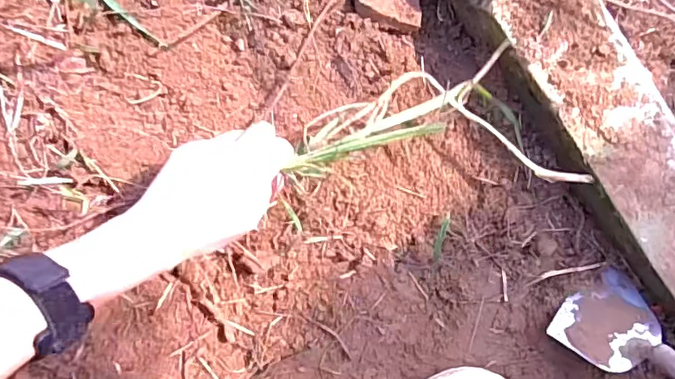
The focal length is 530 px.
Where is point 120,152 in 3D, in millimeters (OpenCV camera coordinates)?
(-178, -31, 466)

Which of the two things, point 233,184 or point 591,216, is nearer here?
point 233,184

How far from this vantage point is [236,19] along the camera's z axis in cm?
49.4

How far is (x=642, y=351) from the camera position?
424 mm

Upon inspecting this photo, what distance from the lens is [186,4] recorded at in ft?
1.630

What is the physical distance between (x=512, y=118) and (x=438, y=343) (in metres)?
0.222

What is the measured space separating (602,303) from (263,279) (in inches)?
12.32

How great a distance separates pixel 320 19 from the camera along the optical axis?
1.579 feet

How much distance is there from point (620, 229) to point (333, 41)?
0.304 m

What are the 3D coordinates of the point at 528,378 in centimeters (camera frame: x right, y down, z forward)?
(18.1, 17.9, 48.2)

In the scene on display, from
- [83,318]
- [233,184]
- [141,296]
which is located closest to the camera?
[83,318]

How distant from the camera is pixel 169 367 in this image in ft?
1.588

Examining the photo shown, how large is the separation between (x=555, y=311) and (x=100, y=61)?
45.9 centimetres

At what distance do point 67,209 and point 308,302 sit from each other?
8.60 inches

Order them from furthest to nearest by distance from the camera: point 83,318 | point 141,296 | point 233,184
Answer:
point 141,296 > point 233,184 > point 83,318

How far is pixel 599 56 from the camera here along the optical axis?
1.405ft

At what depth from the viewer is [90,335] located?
1.540 ft

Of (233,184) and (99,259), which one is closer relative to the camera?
(99,259)

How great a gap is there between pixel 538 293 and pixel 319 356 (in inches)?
8.35

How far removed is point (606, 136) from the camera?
428 mm

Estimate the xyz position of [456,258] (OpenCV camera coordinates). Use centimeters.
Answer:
(11.3, 6.5, 48.9)

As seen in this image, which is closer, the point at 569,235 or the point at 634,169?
the point at 634,169

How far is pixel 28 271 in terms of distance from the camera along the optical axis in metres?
0.310
